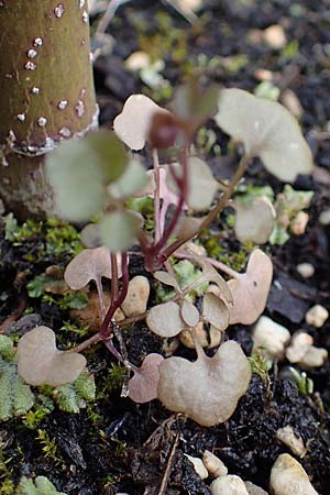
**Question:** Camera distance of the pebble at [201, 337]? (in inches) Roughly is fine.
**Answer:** ~7 in

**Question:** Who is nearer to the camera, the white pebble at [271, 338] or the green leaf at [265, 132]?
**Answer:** the green leaf

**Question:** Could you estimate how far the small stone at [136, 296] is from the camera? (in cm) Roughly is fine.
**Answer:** ~16 cm

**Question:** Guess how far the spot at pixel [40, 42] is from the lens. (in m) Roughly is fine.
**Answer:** ~0.16 m

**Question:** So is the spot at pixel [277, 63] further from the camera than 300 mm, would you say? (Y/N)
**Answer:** N

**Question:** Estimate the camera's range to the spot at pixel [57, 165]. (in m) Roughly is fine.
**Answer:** ~0.12 m

